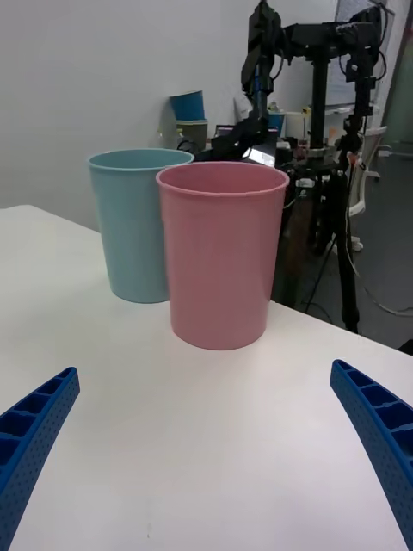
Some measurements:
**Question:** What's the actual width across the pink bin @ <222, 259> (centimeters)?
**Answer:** 14 cm

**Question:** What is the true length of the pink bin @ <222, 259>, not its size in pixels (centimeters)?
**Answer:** 27 cm

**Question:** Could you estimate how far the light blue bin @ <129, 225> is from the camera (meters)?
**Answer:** 0.49 m

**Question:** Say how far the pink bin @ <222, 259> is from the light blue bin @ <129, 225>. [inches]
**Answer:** 7 in

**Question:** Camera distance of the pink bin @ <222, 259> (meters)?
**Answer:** 0.39 m

